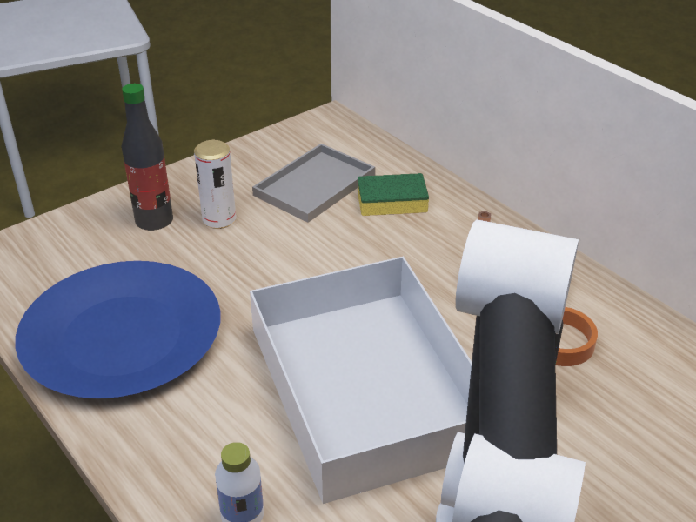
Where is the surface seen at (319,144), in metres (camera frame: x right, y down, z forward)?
(-0.049, -0.202, 1.596)

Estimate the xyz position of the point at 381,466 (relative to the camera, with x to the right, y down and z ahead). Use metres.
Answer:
(0.037, 0.230, 1.028)

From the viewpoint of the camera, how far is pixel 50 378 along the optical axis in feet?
3.805

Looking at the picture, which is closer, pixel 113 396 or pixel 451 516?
pixel 451 516

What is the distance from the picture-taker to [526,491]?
2.105ft

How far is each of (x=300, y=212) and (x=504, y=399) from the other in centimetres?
81.4

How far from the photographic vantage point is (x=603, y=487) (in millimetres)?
1050

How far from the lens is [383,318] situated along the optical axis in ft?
4.162

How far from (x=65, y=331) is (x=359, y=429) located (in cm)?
43.4

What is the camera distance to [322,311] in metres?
1.273

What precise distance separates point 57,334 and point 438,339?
512mm

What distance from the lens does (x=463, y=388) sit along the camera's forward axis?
1.146m

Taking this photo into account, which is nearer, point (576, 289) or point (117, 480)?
point (117, 480)

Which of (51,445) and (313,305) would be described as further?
(51,445)

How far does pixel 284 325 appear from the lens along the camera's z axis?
1258 mm

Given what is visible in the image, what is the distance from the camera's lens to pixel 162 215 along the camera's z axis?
1423 mm

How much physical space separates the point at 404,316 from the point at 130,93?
19.60 inches
